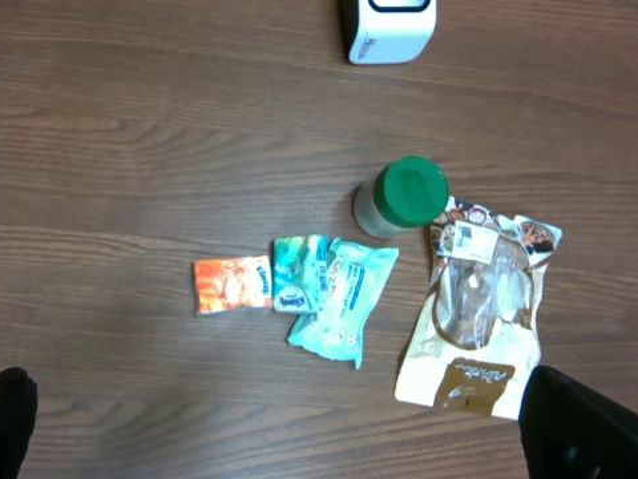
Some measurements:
Prompt: If you number the objects in this photo along a horizontal line so that the orange packet at column 231, row 280 gets a larger number than the jar, do you start counting from the left or right?
Response: Right

Prompt: Scanning the photo from the right edge inward, does the orange packet at column 231, row 280 show up earlier than the jar?
Response: No

